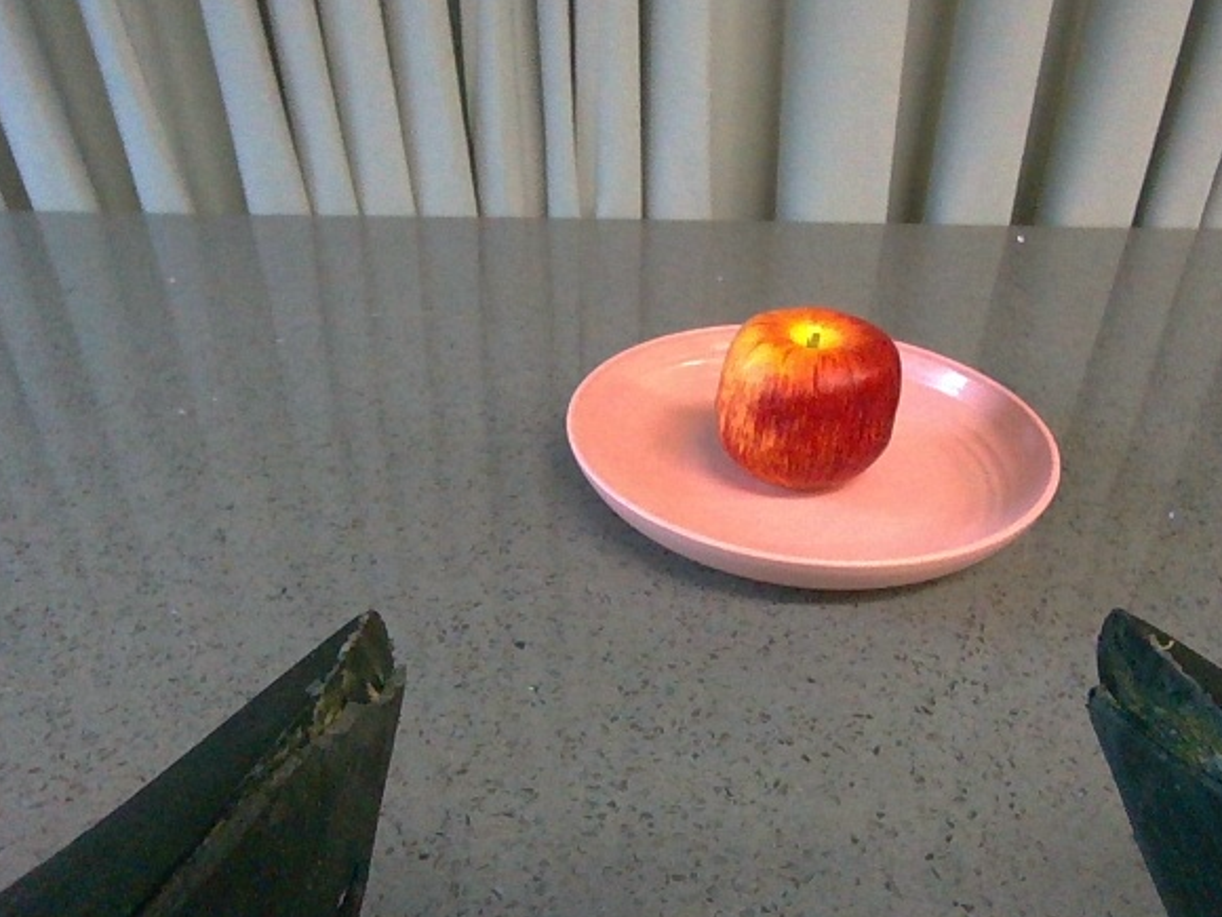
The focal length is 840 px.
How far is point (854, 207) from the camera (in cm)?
71.8
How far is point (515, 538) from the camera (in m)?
0.317
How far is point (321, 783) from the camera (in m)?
0.079
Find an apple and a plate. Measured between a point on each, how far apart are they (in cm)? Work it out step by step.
Apple: at (812, 376), depth ≈ 30.0 cm
Plate: at (961, 481), depth ≈ 34.2 cm
Gap across the image ≈ 7.9 cm
Depth gap = 34.2 - 30.0 = 4.2 cm
Straight-line distance = sqrt(gap across the image^2 + depth gap^2) = sqrt(7.9^2 + 4.2^2) = 8.9 cm
